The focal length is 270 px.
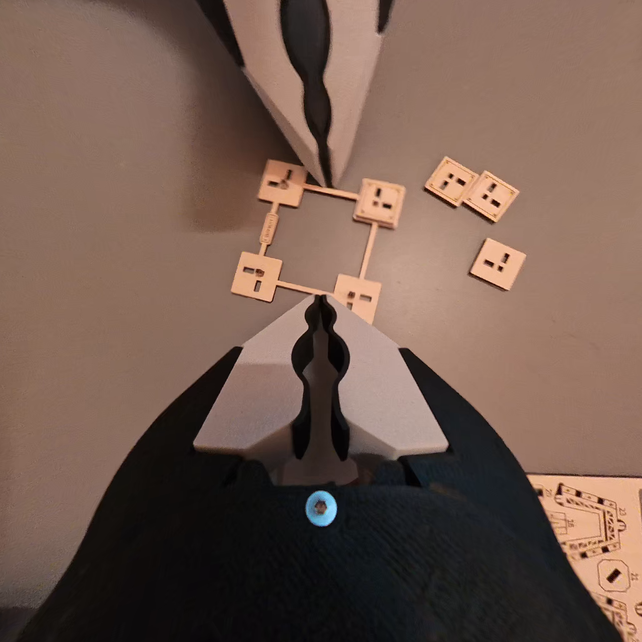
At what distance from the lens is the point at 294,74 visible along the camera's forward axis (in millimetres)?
116

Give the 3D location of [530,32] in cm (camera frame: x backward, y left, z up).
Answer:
(-16.2, -12.6, 17.4)

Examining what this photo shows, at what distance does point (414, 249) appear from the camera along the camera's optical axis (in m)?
0.16

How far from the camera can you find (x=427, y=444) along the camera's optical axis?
6.4cm

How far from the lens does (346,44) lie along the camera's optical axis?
0.11 m

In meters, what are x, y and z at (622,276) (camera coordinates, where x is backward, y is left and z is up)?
(-0.147, -0.164, 0.024)

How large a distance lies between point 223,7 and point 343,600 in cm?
17.7

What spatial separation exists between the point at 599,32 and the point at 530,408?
22.4cm

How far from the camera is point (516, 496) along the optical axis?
5.5cm

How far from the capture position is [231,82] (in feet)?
0.57

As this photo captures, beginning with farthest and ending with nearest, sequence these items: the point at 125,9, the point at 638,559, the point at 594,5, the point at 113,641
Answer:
the point at 125,9
the point at 594,5
the point at 638,559
the point at 113,641

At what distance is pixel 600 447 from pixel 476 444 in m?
0.14

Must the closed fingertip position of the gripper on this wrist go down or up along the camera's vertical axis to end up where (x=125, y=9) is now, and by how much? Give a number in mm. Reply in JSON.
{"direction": "up", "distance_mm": 198}

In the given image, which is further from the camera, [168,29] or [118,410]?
[168,29]

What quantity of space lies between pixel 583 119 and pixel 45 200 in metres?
0.33

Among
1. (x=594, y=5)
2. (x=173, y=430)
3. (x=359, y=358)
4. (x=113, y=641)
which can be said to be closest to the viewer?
(x=113, y=641)

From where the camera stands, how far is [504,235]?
153 mm

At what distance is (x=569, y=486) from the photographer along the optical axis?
0.14 meters

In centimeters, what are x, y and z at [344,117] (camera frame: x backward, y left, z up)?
(-12.8, -1.1, 9.7)

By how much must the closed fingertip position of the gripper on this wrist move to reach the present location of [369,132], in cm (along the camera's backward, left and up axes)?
(-1.1, -3.0, 10.1)

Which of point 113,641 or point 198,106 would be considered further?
point 198,106

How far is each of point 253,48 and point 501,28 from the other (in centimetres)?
16.1

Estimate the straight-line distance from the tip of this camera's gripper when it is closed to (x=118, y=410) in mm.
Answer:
137

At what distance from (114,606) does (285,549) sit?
25 millimetres

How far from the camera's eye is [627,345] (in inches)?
5.64

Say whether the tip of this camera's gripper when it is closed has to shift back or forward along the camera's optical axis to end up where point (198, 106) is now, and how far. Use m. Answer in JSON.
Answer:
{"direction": "forward", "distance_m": 0.021}

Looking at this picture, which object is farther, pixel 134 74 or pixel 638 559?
pixel 134 74
